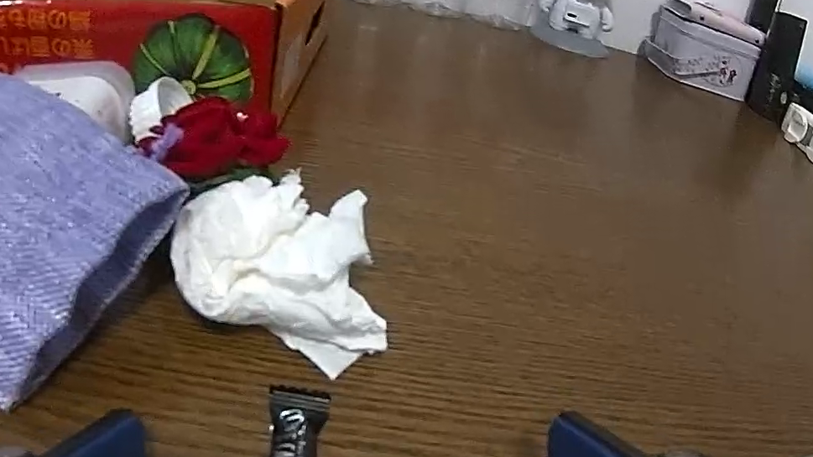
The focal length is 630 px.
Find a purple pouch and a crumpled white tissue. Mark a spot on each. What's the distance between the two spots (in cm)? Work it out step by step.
Purple pouch: pixel (2, 217), depth ~ 16.6 cm
Crumpled white tissue: pixel (275, 259), depth ~ 18.9 cm
Difference in the image plane ~ 8.2 cm
Depth difference = 18.9 - 16.6 = 2.3 cm
Distance = sqrt(difference in the image plane**2 + depth difference**2) = sqrt(8.2**2 + 2.3**2) = 8.5 cm
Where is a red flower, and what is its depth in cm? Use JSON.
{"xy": [225, 142], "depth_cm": 20.9}
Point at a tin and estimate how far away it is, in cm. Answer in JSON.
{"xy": [703, 58], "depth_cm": 53.5}
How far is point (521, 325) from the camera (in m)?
0.218
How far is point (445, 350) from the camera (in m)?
0.203
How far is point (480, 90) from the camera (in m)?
0.413
